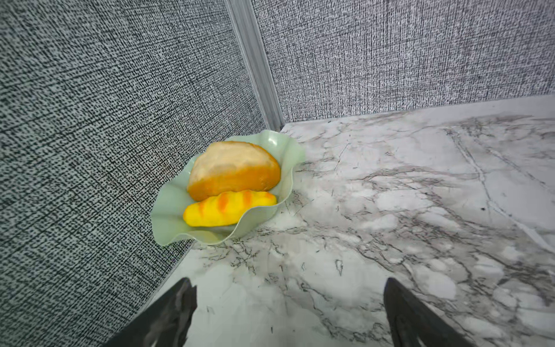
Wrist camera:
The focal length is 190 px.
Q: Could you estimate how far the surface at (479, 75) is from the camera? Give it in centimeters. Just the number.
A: 35.0
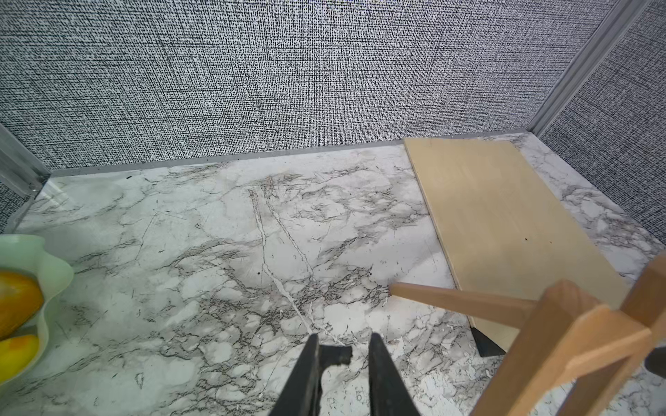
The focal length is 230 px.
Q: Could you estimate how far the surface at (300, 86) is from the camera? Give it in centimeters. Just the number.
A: 45.0
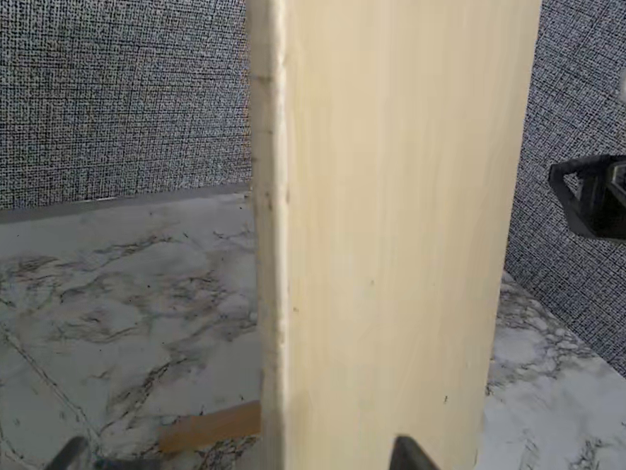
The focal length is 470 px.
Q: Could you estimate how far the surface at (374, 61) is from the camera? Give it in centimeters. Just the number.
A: 12.4
